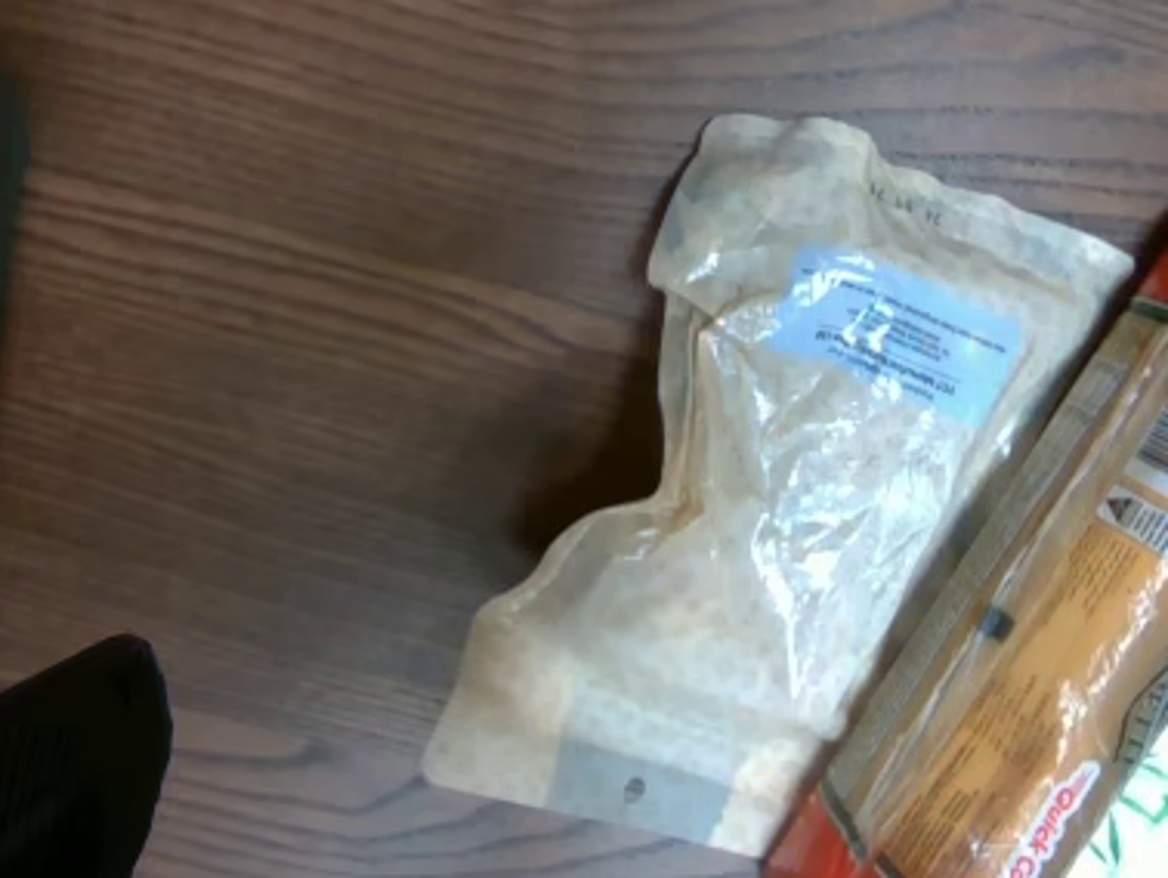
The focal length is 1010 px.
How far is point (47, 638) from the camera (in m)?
0.33
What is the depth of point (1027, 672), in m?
0.28
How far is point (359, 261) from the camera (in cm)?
31.4
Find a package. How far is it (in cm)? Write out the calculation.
Position in the image: (882, 304)
Edges: (627, 821), (927, 176)
Size in the image = √((927 − 627)² + (821 − 176)²) = 711 px
Physical size ≈ 21.8 cm
Distance = focal length × physical size / size in the image = 1010 × 21.8 / 711 = 31.0 cm
